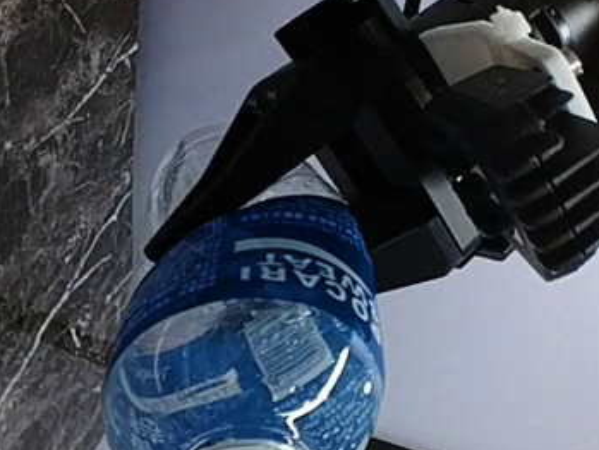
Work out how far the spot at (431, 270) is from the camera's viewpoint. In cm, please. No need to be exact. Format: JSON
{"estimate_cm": 18}
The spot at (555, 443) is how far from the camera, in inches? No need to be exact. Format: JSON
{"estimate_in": 29}
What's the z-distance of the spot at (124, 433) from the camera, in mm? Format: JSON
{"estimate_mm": 117}
